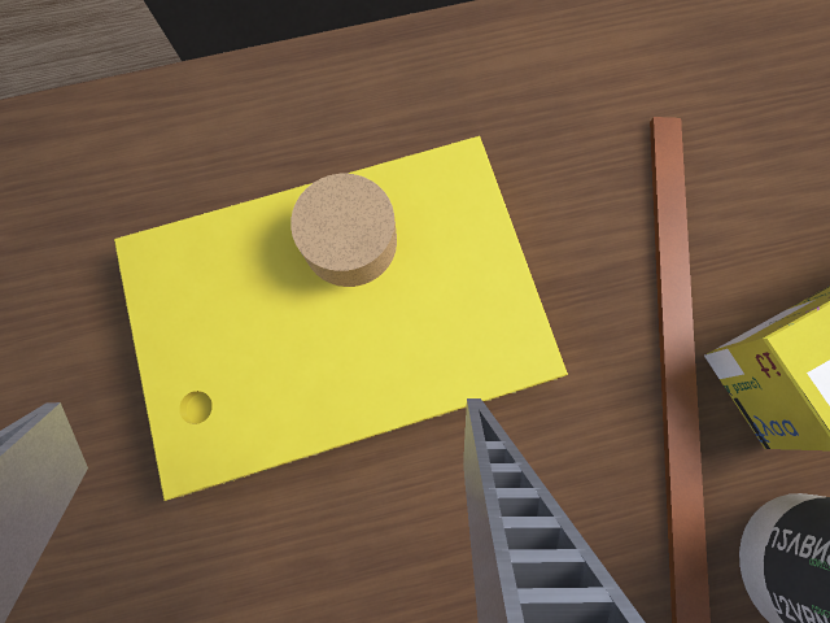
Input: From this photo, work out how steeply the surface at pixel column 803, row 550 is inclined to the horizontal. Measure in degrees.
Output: About 90 degrees.
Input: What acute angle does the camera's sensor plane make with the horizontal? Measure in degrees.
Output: About 13 degrees.
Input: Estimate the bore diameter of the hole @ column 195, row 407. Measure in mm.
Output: About 12 millimeters.
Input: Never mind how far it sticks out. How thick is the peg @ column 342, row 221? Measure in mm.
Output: About 37 millimeters.
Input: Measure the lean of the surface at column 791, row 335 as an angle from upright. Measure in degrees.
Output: About 89 degrees.
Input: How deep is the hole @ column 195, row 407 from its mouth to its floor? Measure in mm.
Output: About 6 millimeters.
